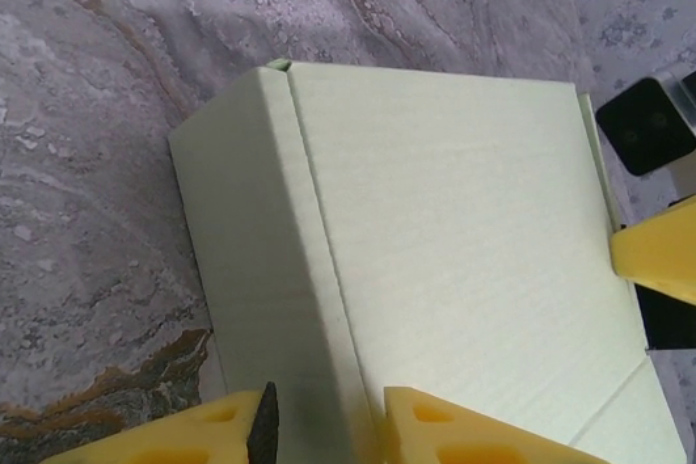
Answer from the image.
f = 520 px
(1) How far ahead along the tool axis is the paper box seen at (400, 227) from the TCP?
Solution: Estimated 29 millimetres.
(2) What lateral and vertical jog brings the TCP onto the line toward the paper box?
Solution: Move 16 millimetres right and 25 millimetres up to align with the paper box.
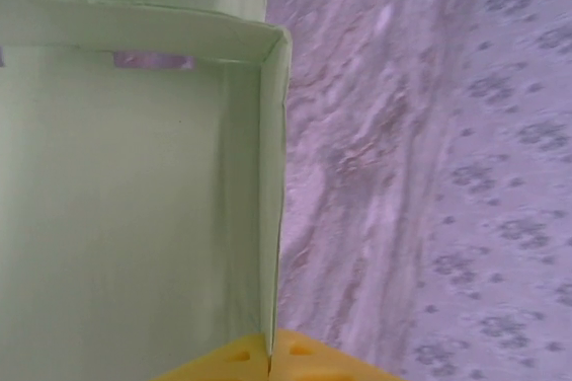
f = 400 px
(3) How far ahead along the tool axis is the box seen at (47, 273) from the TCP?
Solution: Estimated 44 millimetres.
